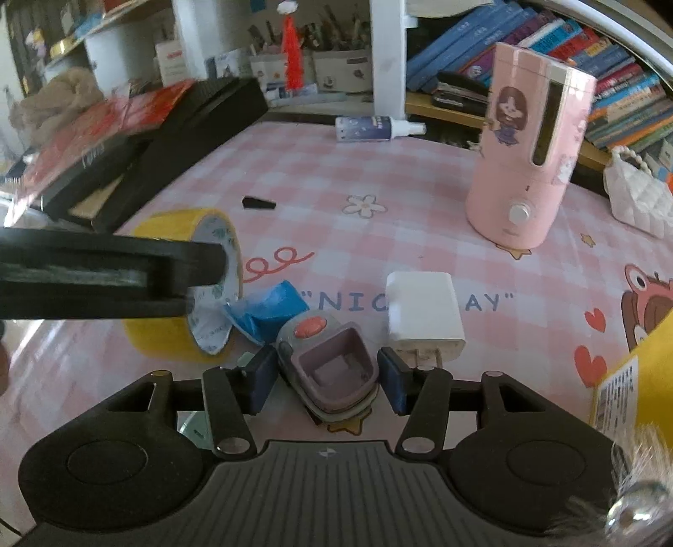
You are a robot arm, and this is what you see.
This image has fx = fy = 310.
The black keyboard case located at (x=168, y=139) sits 361 millimetres from the camera.
The vector from the black keyboard case located at (x=168, y=139) to the white charger located at (x=423, y=312) has a length of 389 millimetres.
The camera is separated from the white charger located at (x=423, y=312) by 175 millimetres.
Of the crumpled blue wrapper located at (x=265, y=307) and the tape roll located at (x=158, y=338), the one in front from the camera's view is the tape roll.
In this image, the depth of the spray bottle located at (x=374, y=128) is roughly 367 millimetres.
